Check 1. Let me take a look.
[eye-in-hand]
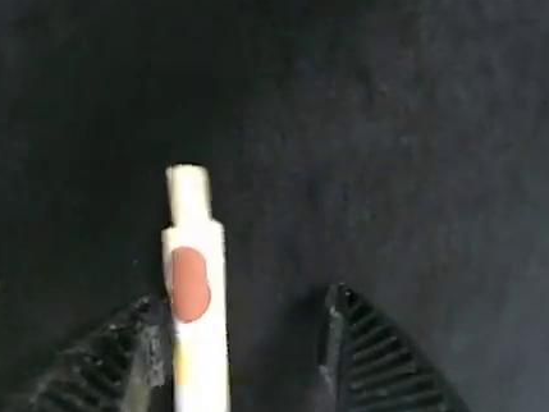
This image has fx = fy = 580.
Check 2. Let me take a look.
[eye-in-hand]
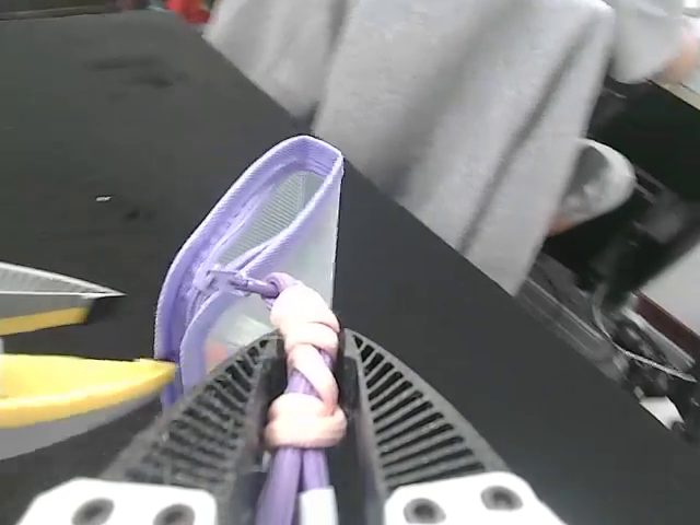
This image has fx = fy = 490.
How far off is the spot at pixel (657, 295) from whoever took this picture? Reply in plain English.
Its depth is about 182.2cm.

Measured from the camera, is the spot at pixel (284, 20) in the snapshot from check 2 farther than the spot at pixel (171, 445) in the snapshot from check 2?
Yes

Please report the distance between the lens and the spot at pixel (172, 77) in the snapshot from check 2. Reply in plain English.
It's roughly 51.9cm from the lens.

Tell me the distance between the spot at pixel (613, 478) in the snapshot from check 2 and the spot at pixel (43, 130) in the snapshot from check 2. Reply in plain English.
Roughly 55.9cm in a straight line.

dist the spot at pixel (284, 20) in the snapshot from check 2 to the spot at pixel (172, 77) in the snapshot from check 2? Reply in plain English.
19.3cm

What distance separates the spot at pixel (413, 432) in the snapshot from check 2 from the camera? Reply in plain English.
That's 9.3cm.

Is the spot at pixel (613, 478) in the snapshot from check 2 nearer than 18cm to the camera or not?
No

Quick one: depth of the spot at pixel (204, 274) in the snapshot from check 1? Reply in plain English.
Approximately 13.0cm.

